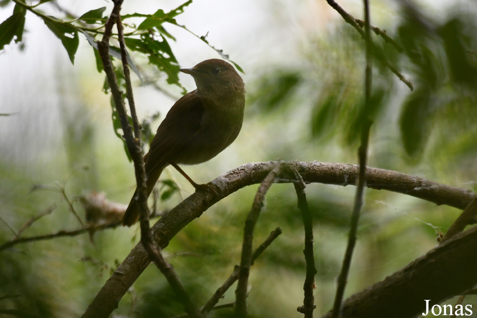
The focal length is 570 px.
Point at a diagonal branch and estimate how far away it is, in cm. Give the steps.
Location: (236, 271)
Opposite edges: (202, 312), (280, 228)
Span in the image = √((280 − 202)² + (312 − 228)²) = 115 px
True span ≈ 10.0 cm
Distance from the camera = focal length × true span / span in the image = 570 × 10.0 / 115 = 49.6 cm
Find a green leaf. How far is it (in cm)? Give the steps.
Location: (416, 122)
Opposite edges: (412, 156), (420, 89)
Span in the image = √((420 − 412)² + (156 − 89)²) = 67 px
True span ≈ 4.5 cm
Distance from the camera = focal length × true span / span in the image = 570 × 4.5 / 67 = 38.3 cm
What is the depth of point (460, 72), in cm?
37.3
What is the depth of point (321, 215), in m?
0.446
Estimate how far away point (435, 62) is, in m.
0.384
